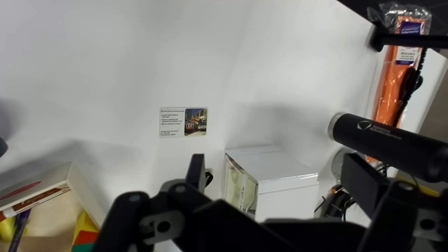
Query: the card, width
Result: Around 5.1 cm across.
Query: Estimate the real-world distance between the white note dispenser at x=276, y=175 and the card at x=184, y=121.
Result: Roughly 17.9 cm in a straight line.
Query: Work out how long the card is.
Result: 8.3 cm or so.
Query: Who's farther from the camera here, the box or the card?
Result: The card is the farther one.
